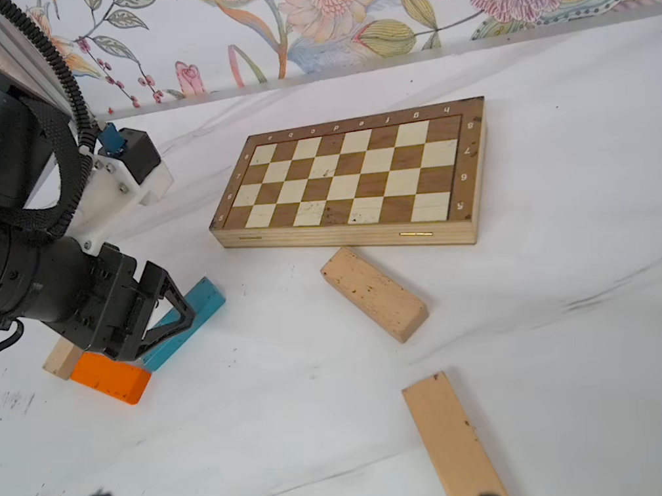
Tell me how far into the scene the surface at column 77, row 442 sits, measured from the camera. -> About 37.3 centimeters from the camera.
What's the distance from my viewpoint to the surface at column 126, row 360? -> About 28.6 centimeters from the camera.
Does the camera see the surface at column 98, row 163 at a greater distance than the surface at column 272, row 276? True or false? -> false
Which is the far one, the surface at column 117, row 280 or the surface at column 16, row 376? -> The surface at column 16, row 376 is the farther one.
Where along the depth axis is the surface at column 613, row 291, counting from the camera? -> Close to 29.4 centimeters.
Please estimate how far the surface at column 117, row 280 lies from the surface at column 16, row 376. -> Around 30.0 centimeters, point to point.
